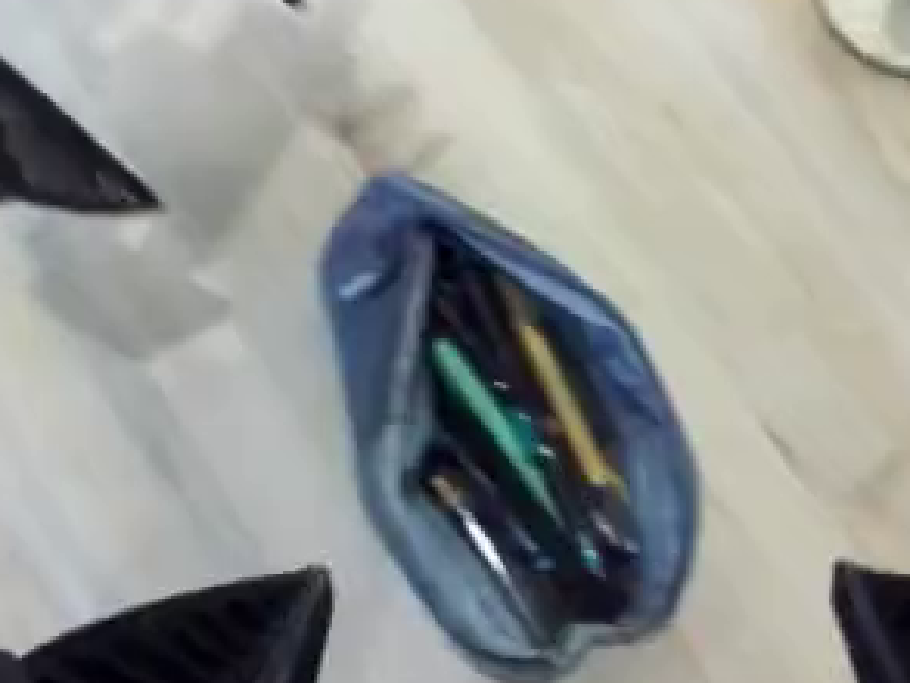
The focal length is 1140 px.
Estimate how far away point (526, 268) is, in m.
0.448
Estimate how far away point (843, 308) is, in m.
0.554
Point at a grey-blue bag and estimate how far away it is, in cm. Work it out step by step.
Location: (380, 262)
Opposite edges: (380, 178), (612, 642)
Apparent size = √((612 − 380)² + (642 − 178)²) = 519 px
Real size ≈ 21.8 cm
Distance from the camera = focal length × real size / apparent size = 1140 × 21.8 / 519 = 47.9 cm
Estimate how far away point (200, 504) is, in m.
0.509
